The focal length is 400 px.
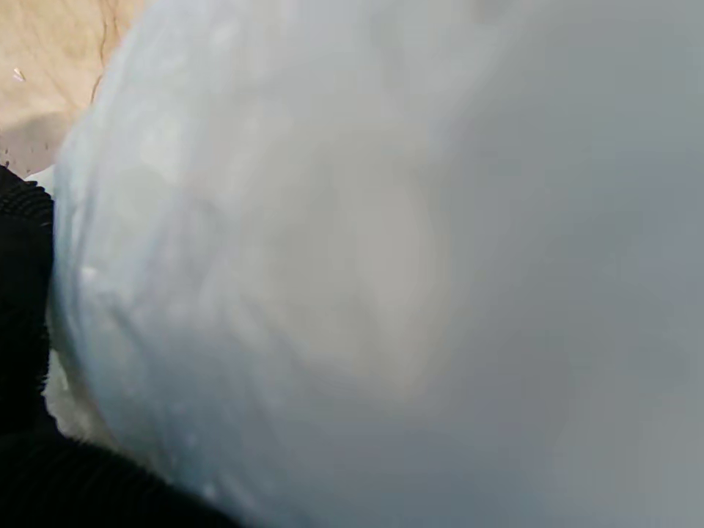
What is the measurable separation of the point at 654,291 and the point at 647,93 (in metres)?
0.03

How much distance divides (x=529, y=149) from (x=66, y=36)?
14.8 cm

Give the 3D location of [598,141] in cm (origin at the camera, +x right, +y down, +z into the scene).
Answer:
(3.9, -1.9, 6.9)

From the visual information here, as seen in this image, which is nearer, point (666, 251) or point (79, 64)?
point (666, 251)

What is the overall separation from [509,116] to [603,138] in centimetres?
1.5

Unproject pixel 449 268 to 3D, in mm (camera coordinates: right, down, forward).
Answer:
(16, 1, 70)

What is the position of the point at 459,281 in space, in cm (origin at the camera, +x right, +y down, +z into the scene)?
(1.8, 0.3, 6.9)

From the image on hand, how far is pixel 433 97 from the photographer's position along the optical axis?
0.237 feet

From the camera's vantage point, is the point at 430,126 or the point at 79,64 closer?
the point at 430,126

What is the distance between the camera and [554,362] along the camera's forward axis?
68mm

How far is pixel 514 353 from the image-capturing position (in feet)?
0.22

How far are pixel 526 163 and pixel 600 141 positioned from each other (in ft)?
0.04

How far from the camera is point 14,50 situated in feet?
0.45

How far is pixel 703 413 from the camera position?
67 millimetres

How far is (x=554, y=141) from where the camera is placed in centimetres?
7.0

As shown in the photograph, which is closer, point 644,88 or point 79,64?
point 644,88

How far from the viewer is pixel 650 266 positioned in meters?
0.07

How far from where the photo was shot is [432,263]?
7.0 centimetres

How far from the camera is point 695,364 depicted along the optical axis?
67 millimetres
